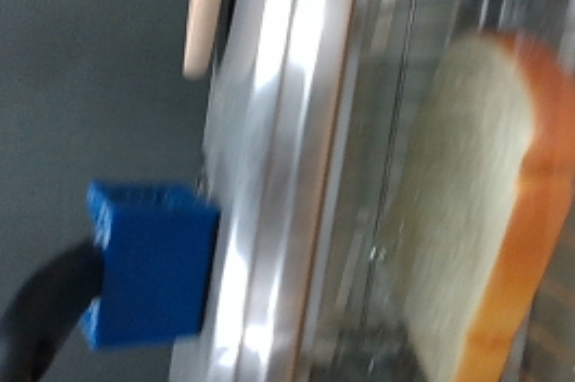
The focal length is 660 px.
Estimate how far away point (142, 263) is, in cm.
23.9
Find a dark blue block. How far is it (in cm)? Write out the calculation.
Pixel: (152, 228)
Edge pixels: (148, 343), (153, 185)
Apparent span = √((153 − 148)² + (343 − 185)²) = 158 px
True span ≈ 6.0 cm
Depth = focal length × true span ÷ apparent span = 660 × 6.0 ÷ 158 = 25.1 cm
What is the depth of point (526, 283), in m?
0.24
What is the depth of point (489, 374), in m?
0.26
